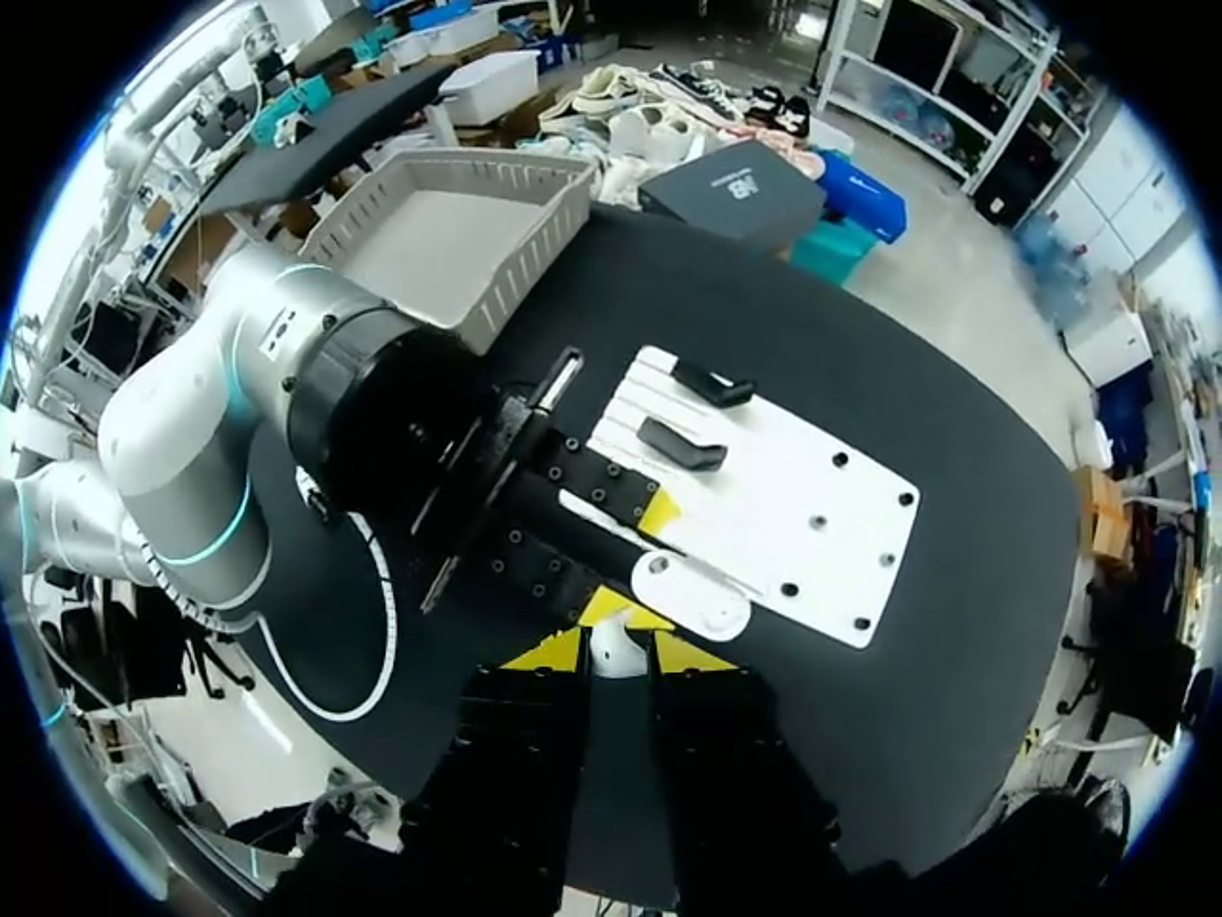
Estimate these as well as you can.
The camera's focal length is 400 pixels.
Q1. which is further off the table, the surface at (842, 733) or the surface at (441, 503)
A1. the surface at (441, 503)

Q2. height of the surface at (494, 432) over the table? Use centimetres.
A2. around 17.4 cm

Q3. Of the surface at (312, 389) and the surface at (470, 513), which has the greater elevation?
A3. the surface at (312, 389)

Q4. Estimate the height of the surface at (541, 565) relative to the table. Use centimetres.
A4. around 16.5 cm

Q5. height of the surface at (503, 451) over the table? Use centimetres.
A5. around 17.4 cm

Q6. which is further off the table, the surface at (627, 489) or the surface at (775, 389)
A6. the surface at (627, 489)

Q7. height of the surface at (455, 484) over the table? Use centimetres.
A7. around 17.4 cm

